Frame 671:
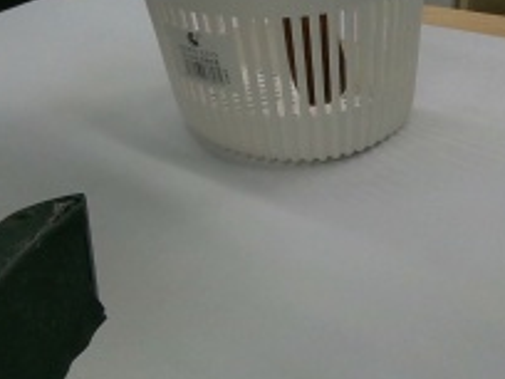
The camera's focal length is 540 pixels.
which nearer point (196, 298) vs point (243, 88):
point (196, 298)
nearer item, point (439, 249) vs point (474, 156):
point (439, 249)
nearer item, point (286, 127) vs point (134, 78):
point (286, 127)
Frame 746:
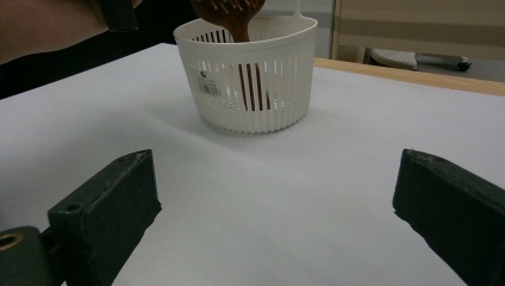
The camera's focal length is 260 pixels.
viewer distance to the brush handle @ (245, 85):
25 centimetres
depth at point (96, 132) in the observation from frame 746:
33 centimetres
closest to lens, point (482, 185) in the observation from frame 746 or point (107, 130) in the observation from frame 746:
point (482, 185) in the observation from frame 746
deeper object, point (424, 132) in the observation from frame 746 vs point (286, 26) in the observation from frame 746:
point (286, 26) in the observation from frame 746
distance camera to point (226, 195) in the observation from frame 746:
22 centimetres
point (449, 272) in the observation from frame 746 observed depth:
15 centimetres
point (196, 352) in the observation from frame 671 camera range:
20 centimetres
